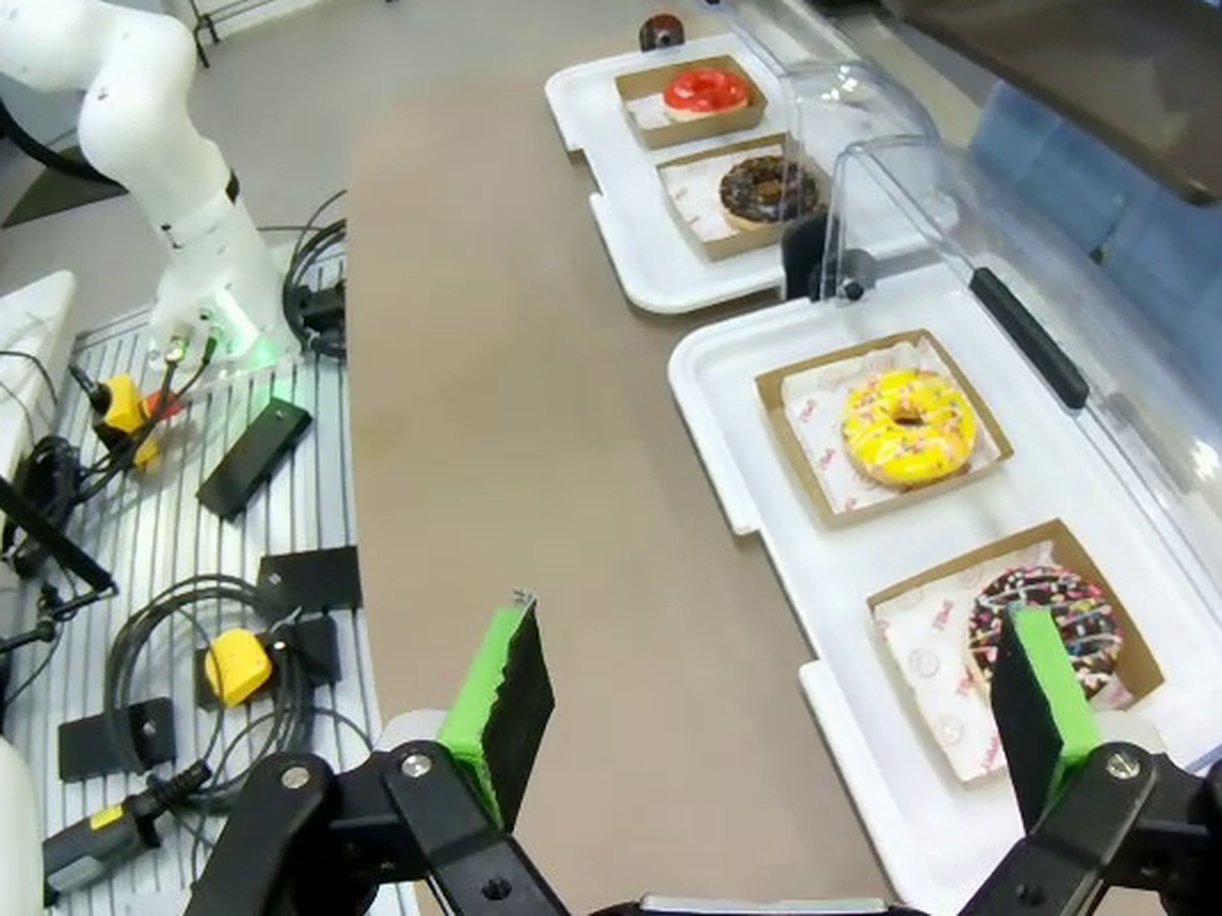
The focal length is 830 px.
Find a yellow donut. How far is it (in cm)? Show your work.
Location: (905, 423)
Opposite edges: (843, 429), (974, 429)
Span in pixels = 974 - 843 = 131 px
Real span ≈ 9.0 cm
Distance from the camera = focal length * real span / span in pixels = 830 * 9.0 / 131 = 57.0 cm
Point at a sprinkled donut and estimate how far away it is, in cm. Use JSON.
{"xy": [1086, 622], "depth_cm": 43.8}
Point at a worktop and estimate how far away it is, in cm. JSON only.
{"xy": [519, 346], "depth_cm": 67.1}
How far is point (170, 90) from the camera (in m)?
0.659
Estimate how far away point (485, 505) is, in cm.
56.9
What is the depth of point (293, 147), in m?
2.604
